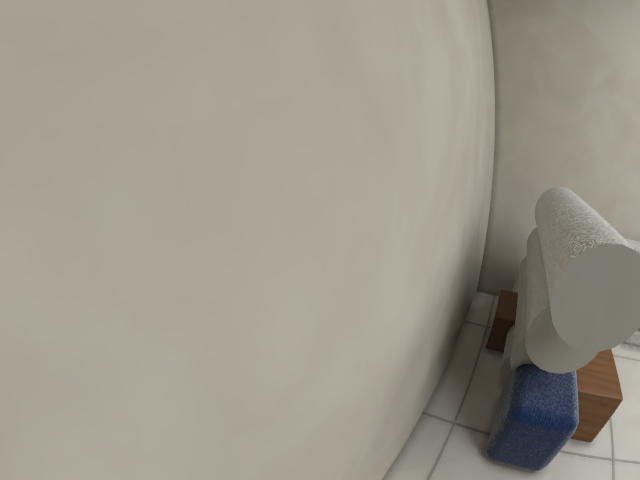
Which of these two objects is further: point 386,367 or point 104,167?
point 386,367

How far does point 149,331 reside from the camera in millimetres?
131

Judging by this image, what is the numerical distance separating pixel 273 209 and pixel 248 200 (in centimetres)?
2.3

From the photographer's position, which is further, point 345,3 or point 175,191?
point 345,3

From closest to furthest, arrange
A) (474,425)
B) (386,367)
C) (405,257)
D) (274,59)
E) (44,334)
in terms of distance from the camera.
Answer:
(44,334), (274,59), (405,257), (386,367), (474,425)

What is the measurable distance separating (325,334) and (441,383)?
126.8cm

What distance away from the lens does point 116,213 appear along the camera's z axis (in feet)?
0.362

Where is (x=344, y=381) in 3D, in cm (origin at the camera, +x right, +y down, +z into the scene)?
(3.0, 17.1, 33.5)

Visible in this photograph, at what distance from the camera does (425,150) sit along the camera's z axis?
42.9cm

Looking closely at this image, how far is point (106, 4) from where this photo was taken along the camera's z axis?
0.255 feet

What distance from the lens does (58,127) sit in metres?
0.081

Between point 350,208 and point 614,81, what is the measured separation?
2164mm

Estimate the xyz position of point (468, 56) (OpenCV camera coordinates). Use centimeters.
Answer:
(44.0, -54.4, 70.0)

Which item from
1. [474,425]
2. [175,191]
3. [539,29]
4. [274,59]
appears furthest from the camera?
[539,29]

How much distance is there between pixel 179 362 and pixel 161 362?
12 mm

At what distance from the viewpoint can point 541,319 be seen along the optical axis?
0.671 m

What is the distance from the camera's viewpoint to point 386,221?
13.55 inches

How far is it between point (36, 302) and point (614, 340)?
861 millimetres

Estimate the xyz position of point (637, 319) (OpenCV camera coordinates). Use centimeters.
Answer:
(68.3, 17.1, 36.9)

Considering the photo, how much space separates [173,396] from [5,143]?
155mm

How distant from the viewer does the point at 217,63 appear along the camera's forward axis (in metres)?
0.134

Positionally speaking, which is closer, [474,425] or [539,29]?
[474,425]

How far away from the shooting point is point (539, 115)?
1432 millimetres
